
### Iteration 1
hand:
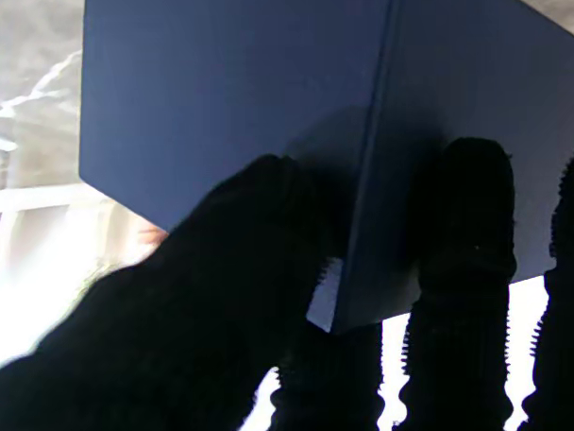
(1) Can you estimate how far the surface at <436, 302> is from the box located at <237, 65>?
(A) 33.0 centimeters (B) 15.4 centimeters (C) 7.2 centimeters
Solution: C
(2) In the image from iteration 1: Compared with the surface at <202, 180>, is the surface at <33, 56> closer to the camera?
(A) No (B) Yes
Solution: A
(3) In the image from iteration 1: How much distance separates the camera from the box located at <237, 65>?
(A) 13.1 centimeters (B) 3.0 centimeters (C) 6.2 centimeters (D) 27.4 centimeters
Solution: A

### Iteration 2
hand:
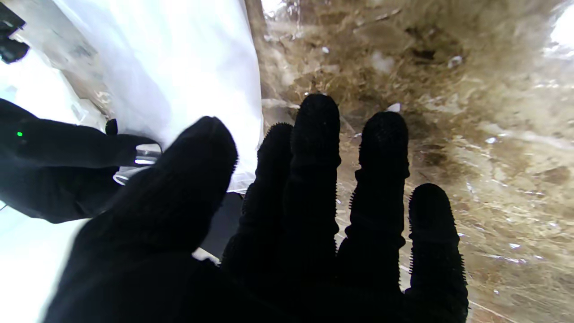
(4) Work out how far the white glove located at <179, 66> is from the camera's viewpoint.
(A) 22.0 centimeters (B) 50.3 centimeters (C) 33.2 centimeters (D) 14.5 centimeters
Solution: D
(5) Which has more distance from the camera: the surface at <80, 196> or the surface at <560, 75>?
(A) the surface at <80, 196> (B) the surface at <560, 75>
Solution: A

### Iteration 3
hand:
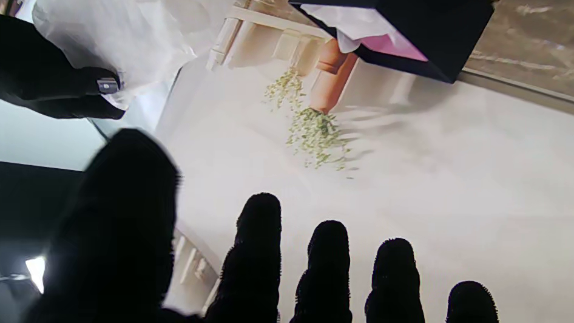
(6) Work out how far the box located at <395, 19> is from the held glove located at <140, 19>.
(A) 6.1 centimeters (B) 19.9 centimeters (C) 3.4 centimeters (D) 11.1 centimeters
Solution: B
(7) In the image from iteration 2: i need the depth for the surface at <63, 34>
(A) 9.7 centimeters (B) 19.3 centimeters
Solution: B
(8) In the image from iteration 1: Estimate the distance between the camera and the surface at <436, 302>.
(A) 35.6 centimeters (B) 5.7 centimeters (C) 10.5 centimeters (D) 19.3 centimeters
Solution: C
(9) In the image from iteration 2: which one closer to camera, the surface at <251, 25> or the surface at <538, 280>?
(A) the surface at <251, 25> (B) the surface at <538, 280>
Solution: A
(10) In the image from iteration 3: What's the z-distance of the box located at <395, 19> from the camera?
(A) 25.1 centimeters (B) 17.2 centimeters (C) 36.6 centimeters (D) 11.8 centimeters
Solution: A
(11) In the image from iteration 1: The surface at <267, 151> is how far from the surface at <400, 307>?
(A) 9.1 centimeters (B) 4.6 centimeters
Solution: B
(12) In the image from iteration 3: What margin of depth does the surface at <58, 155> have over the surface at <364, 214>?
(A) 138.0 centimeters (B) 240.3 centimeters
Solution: B
